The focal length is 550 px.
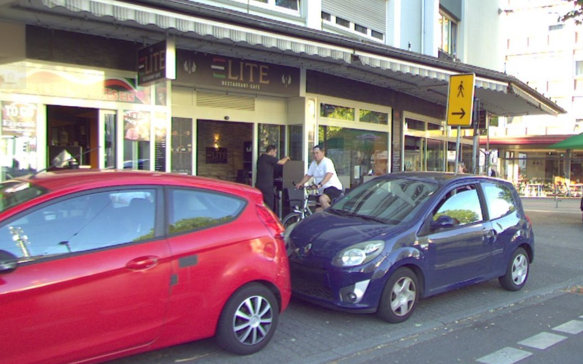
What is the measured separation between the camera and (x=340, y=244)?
555 centimetres

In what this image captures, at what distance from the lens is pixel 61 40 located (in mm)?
9129

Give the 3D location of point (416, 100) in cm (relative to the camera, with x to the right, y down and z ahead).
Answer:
(373, -233, 1620)

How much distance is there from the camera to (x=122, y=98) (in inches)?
384

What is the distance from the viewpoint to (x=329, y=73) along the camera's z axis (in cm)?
1271

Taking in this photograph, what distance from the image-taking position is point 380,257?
5370 millimetres

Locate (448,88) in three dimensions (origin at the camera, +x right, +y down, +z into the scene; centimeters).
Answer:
(286, -163, 987)

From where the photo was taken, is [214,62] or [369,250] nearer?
[369,250]

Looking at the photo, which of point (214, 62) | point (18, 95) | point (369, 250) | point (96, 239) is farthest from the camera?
point (214, 62)

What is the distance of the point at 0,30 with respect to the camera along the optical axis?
8.62 metres

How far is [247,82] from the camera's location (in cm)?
1120

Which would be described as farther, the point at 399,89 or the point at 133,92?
the point at 399,89

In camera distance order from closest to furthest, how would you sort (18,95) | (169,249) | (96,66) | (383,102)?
(169,249) → (18,95) → (96,66) → (383,102)

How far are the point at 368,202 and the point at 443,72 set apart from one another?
252 inches

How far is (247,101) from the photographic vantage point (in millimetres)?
12084

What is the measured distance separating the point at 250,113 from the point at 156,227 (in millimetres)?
8194

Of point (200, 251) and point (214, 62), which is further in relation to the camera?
point (214, 62)

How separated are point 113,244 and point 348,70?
9.55m

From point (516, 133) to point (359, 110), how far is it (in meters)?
22.7

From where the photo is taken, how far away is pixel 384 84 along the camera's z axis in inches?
568

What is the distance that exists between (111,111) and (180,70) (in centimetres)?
147

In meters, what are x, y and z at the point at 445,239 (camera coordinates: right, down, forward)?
(1.67, 0.60, 5.88)

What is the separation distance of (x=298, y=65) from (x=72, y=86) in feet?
15.4
